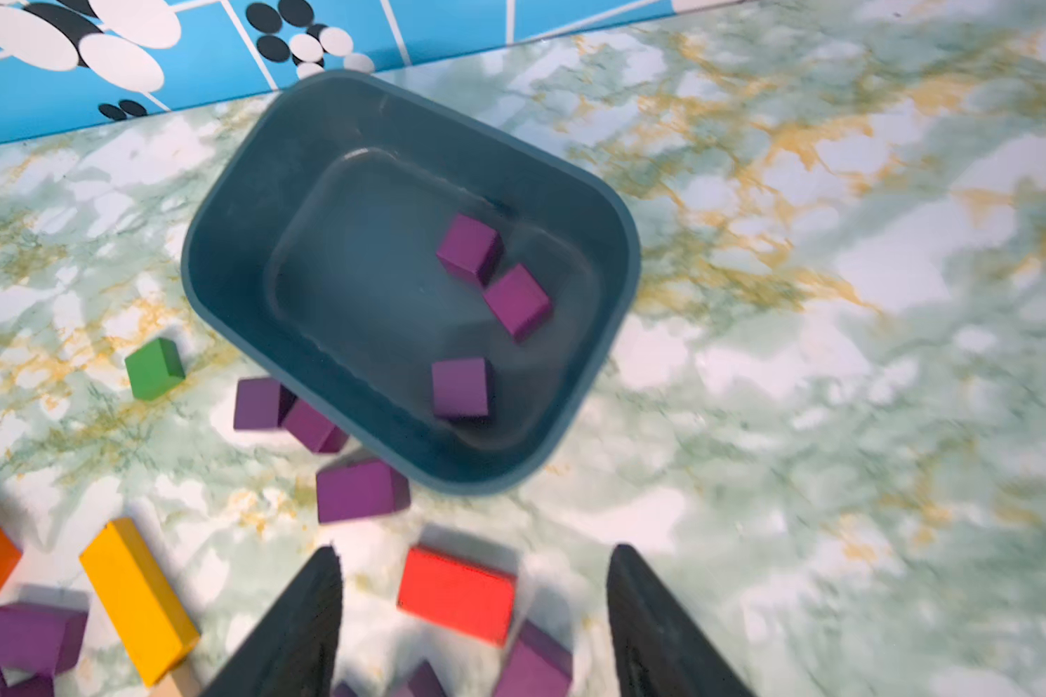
The purple cube seen at x=469, y=250 width? Roughly is fine. Tell me briefly.
Probably around 3 centimeters.
